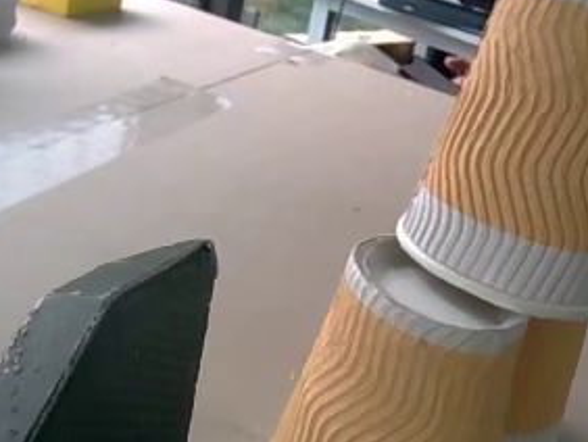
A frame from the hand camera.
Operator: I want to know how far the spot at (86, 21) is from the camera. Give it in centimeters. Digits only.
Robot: 69.5
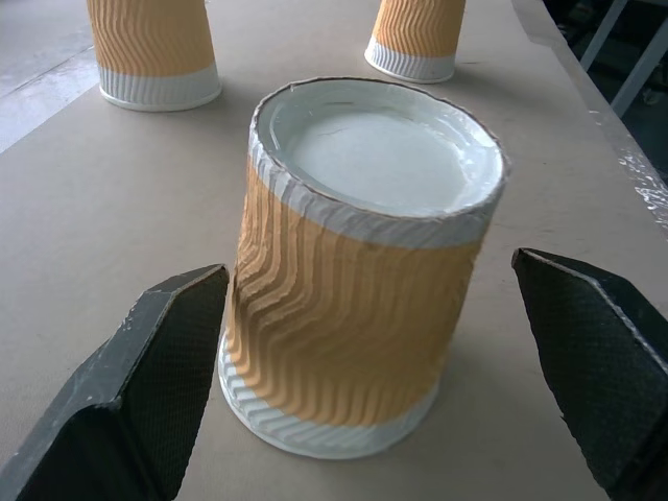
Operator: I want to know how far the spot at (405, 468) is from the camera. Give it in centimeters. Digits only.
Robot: 10.7
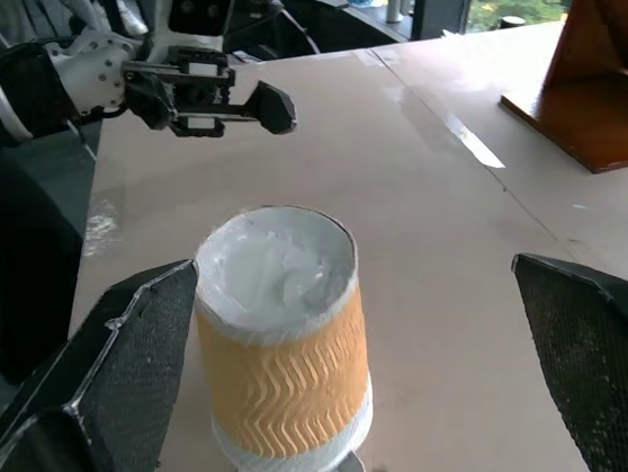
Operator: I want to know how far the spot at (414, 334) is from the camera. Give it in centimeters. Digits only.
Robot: 31.7
